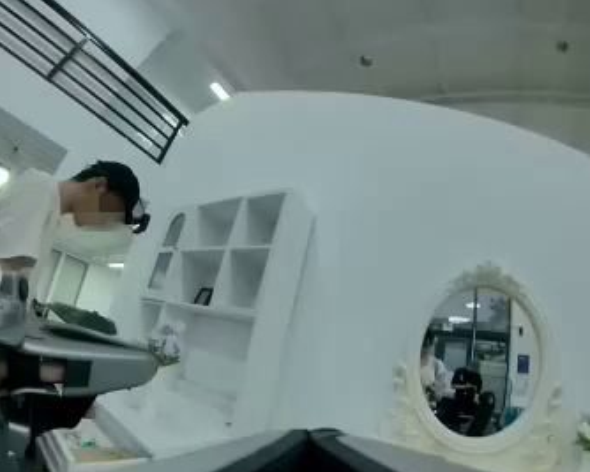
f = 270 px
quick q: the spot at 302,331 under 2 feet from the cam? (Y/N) N
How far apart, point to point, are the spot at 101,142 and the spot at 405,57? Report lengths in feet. approximately 15.0 feet
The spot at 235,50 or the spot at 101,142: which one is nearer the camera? the spot at 101,142
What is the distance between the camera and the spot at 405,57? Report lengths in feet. approximately 12.9 feet
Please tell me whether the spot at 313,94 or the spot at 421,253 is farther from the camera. the spot at 313,94
